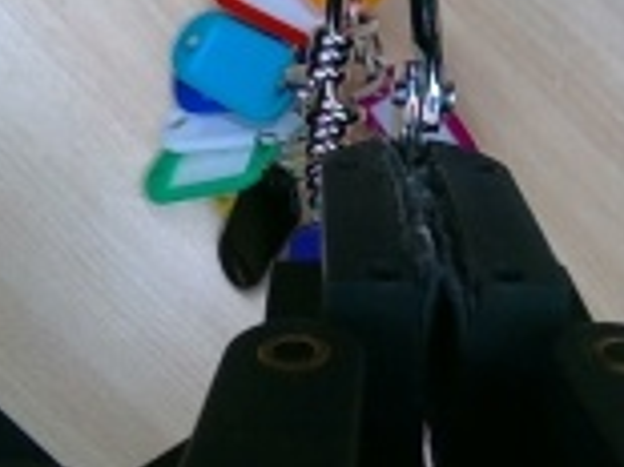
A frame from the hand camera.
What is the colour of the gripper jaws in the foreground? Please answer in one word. Black
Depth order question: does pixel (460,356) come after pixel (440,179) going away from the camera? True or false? False
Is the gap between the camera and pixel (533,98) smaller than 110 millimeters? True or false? False
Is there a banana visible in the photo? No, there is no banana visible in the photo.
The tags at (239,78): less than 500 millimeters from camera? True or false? True
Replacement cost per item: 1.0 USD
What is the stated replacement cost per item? 1.0 USD per item
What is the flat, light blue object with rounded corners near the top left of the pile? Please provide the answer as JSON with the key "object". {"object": "key tag"}
